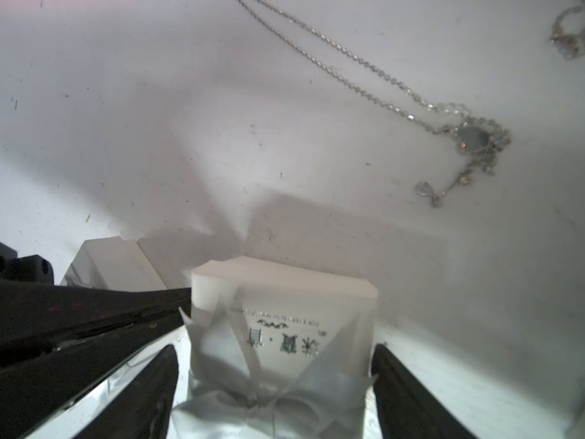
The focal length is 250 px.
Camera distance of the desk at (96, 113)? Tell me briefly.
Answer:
I'd estimate 18.7 cm.
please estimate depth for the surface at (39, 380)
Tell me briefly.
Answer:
7.3 cm, roughly.
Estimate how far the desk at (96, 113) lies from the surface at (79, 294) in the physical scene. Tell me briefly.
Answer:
Close to 16.3 cm.
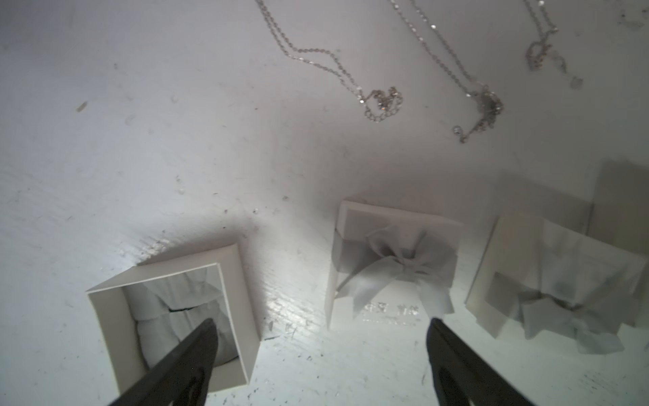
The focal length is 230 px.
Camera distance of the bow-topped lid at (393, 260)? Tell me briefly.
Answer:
I'd estimate 13.1 cm.
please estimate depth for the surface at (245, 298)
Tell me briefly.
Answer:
15.3 cm, roughly.
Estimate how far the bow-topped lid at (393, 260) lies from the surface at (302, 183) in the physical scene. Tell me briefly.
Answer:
Close to 7.3 cm.
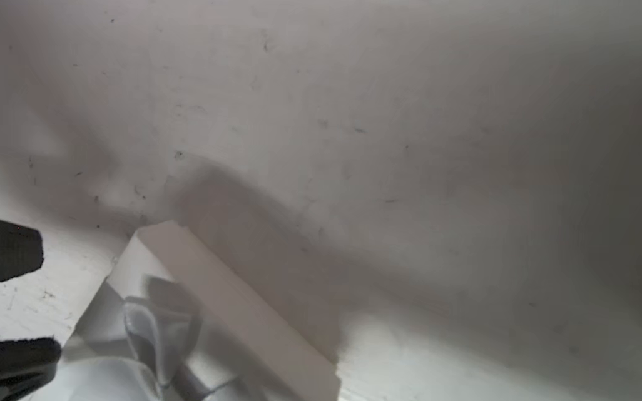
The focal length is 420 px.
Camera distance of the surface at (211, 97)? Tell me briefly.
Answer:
I'd estimate 14.8 cm.
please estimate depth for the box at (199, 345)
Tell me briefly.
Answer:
11.5 cm, roughly.
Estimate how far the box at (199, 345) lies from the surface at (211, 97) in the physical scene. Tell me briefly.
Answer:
Close to 8.0 cm.
